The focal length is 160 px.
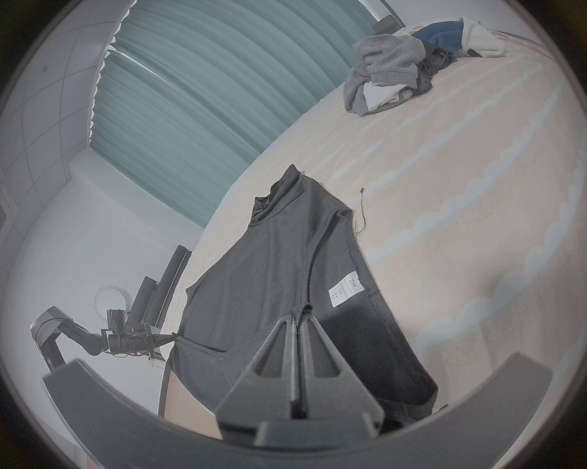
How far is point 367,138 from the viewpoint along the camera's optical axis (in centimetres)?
23.0

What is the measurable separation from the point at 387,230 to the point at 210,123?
185.0cm

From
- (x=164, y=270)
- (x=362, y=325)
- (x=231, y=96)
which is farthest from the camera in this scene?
(x=164, y=270)

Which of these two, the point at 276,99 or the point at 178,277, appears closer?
the point at 276,99

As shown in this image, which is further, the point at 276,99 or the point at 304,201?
the point at 276,99

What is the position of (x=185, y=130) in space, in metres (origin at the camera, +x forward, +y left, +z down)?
(1.302, 1.156, -1.119)

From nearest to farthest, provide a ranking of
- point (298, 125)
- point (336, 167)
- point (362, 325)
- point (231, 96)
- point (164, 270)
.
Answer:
point (362, 325) → point (336, 167) → point (298, 125) → point (231, 96) → point (164, 270)

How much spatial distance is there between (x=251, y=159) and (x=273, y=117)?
0.506 meters

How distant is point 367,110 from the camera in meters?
0.258

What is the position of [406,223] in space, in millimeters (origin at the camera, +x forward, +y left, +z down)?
(122, -101, -10)

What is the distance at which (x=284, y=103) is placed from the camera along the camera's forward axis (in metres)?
1.165

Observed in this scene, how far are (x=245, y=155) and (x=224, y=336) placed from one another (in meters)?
1.739

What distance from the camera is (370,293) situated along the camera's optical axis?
0.115 m

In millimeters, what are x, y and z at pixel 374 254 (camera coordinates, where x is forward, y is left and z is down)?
(132, -73, 18)

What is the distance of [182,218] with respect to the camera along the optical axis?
7.378ft

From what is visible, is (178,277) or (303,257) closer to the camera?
(303,257)

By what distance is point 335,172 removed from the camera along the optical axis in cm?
24.6

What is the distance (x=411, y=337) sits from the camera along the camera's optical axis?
78 mm

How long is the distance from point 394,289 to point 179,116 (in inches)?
82.08

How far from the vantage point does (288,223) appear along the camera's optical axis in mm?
264

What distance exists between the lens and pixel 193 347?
0.830 feet

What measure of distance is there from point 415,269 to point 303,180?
0.245 metres

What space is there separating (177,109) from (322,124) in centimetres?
169.1
